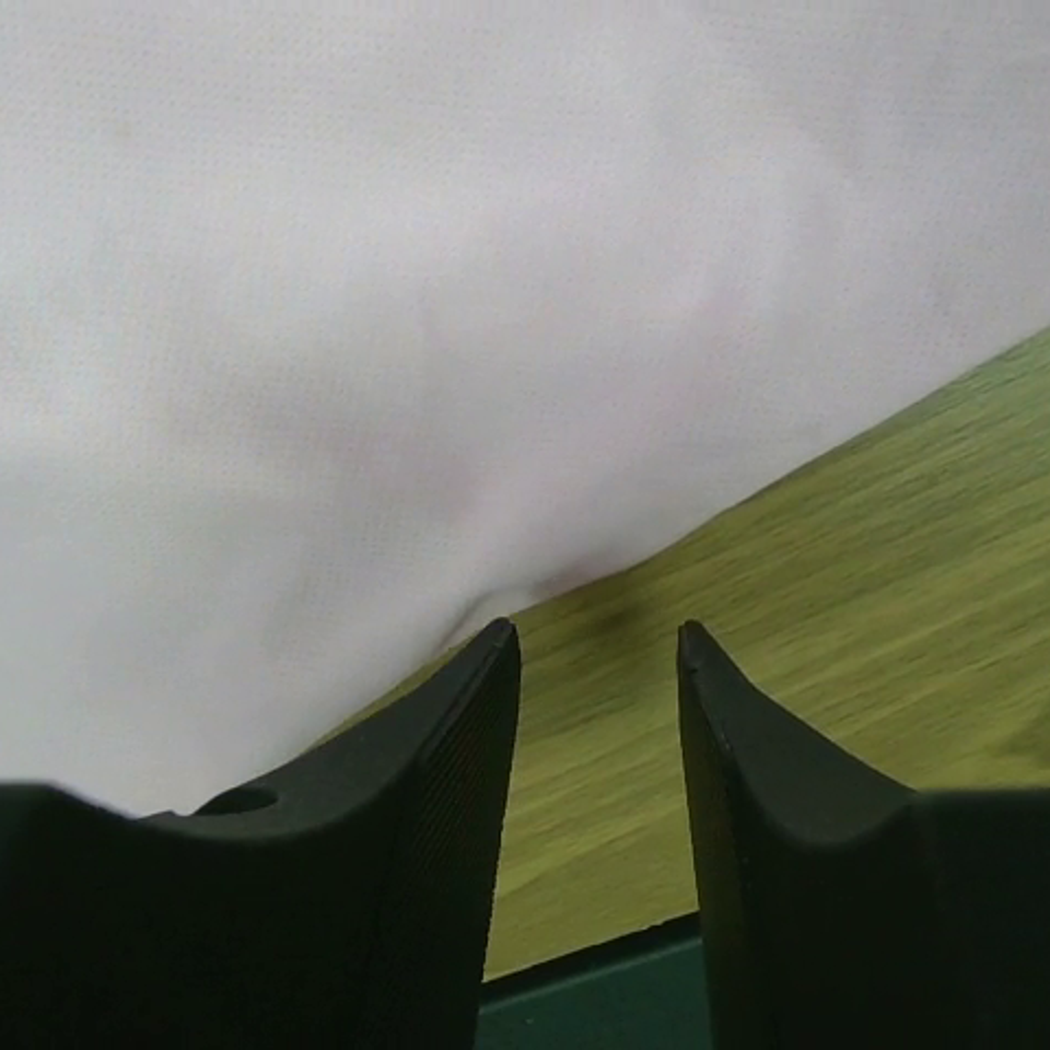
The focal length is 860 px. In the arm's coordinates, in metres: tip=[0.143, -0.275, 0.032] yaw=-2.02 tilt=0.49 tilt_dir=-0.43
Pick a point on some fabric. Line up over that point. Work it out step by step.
Fabric: at (357, 322)
Going straight down, the gripper lands at: (597, 590)
Error right in the picture ≈ -0.040 m
Error up in the picture ≈ 0.052 m
Picture right, in the arm's axes = (cos(yaw), sin(yaw)) = (cos(-2.02), sin(-2.02)) = (-0.434, -0.901)
Picture up, in the arm's axes = (-sin(yaw), cos(yaw)) = (0.901, -0.434)
Move = error right × picture right + error up × picture up = -0.040 × (-0.434, -0.901) + 0.052 × (0.901, -0.434) = (0.064, 0.013) m
Target = tip + move = (0.143, -0.275) + (0.064, 0.013) = (0.207, -0.262) m
Length of the move = √(0.064² + 0.013²) = 0.065 m
Lined up before moving (within 0.02 m)? 0.065 ≥ 0.02, so no
